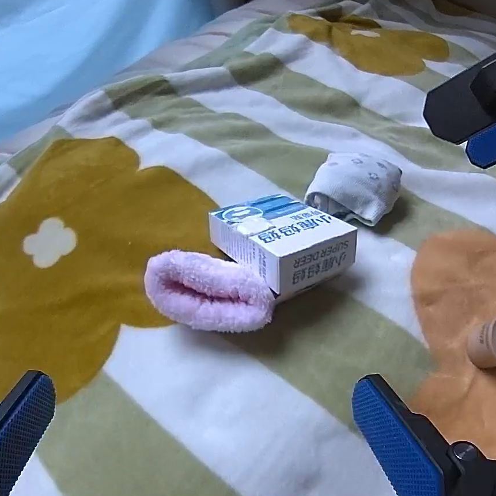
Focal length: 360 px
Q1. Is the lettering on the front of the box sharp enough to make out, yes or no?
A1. Yes

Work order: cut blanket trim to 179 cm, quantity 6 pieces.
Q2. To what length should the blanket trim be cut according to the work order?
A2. 179 cm

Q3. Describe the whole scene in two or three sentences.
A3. A small white and blue box sits on a striped blanket with large flower shapes, between a fuzzy pink rolled-up item and a white patterned bundle of fabric. A beige cylindrical object is partly visible at the right edge. Black and blue gripper parts show at the edges of the view, and light blue material is in the upper left.

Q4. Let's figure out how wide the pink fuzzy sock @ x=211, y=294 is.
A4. 4.3 cm

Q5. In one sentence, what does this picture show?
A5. It shows a small printed box and two soft fabric items lying on a striped, flower-patterned blanket, with parts of a gripper in view.

